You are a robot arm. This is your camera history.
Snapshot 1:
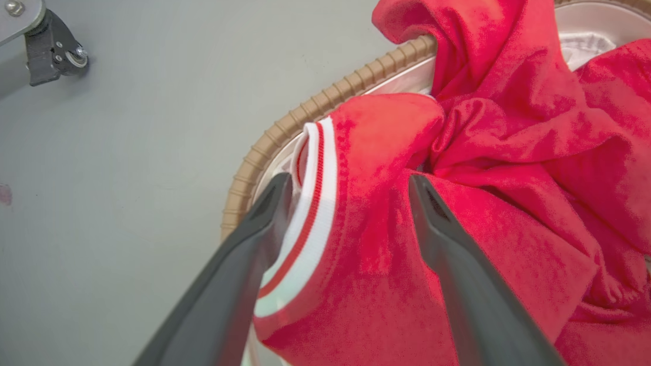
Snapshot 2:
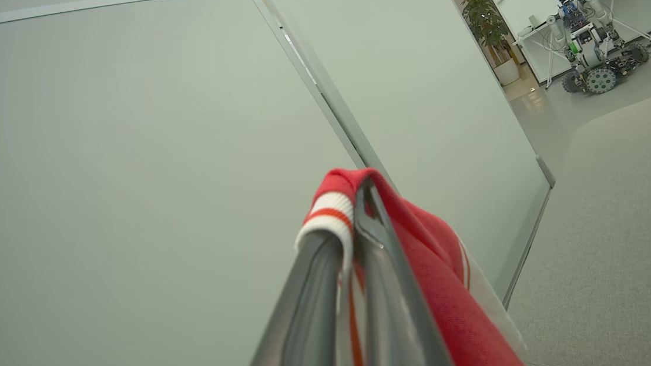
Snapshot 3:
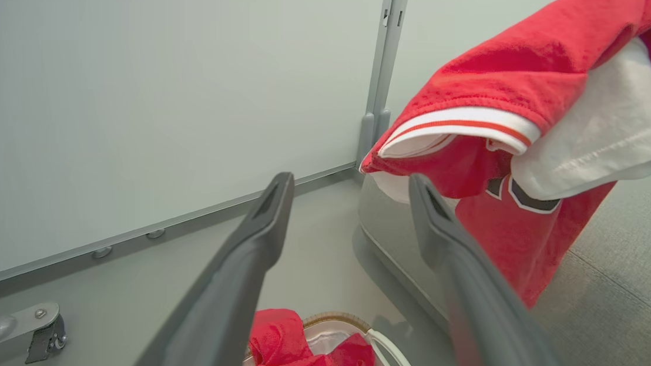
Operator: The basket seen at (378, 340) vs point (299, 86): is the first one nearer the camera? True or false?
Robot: True.
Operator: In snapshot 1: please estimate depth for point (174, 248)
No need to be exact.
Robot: 0.30 m.
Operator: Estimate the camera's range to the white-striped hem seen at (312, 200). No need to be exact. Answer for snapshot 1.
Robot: 0.11 m.
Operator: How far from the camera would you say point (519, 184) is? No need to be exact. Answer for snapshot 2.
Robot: 1.15 m.
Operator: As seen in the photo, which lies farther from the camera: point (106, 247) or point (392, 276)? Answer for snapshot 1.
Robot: Point (106, 247).
